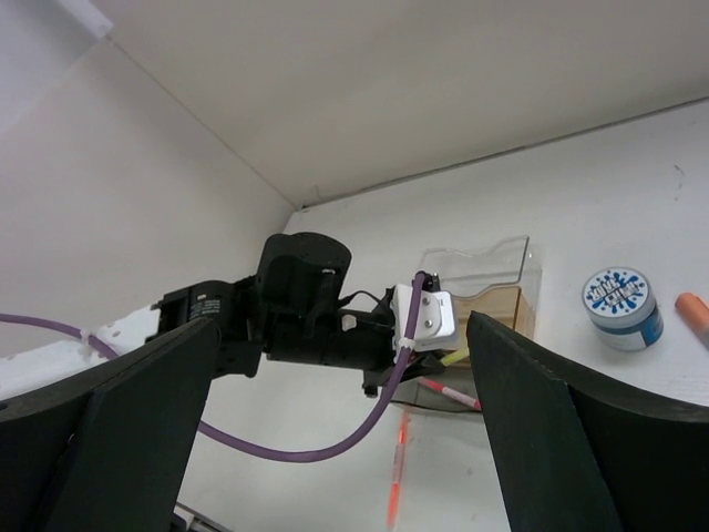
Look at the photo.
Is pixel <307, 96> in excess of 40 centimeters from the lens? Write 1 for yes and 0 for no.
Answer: 1
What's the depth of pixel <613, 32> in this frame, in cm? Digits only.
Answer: 58.3
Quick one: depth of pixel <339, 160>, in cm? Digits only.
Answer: 98.7
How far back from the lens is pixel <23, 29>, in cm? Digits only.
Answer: 79.0
